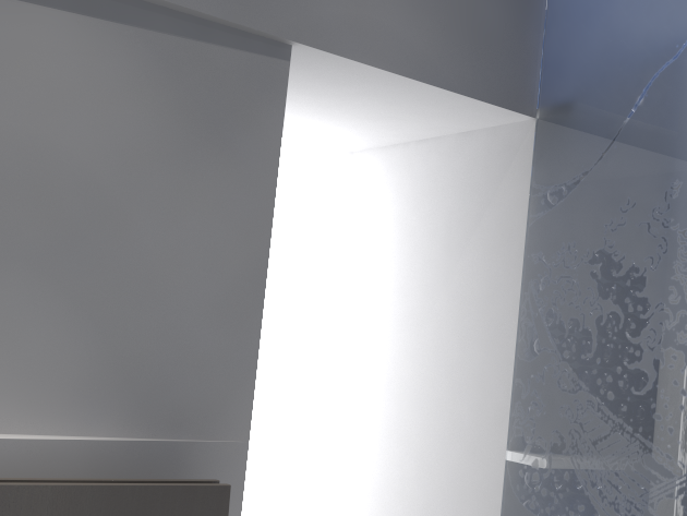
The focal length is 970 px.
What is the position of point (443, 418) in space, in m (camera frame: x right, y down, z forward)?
(0.35, 0.57, 3.42)

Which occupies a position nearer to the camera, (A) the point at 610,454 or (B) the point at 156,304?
(B) the point at 156,304

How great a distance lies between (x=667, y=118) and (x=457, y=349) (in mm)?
1091

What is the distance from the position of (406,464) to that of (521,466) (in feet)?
2.00

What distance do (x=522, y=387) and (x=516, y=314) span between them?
0.25m

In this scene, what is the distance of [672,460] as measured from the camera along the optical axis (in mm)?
2605

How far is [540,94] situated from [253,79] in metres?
1.06

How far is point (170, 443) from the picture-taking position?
2446mm

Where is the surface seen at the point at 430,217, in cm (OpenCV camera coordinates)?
(32, -15, 363)

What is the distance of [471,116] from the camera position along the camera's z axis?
3.29m

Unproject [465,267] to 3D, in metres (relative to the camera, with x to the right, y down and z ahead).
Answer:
(0.43, 0.04, 3.43)

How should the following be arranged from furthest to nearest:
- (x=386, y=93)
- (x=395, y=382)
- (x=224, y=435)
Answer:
(x=395, y=382)
(x=386, y=93)
(x=224, y=435)

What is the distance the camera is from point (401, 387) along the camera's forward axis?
363cm

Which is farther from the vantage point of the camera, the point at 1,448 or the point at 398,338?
the point at 398,338

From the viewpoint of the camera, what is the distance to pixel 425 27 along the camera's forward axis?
9.70 ft

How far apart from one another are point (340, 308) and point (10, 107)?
201cm

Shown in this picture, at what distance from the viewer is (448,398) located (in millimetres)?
3407

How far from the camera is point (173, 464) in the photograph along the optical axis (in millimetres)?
2452

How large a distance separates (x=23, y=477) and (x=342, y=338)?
6.39 feet

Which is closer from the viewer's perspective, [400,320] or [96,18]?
[96,18]

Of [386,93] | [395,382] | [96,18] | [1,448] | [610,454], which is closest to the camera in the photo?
[1,448]

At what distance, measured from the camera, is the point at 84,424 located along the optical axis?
7.70 ft

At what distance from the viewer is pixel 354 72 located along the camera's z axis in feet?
9.55
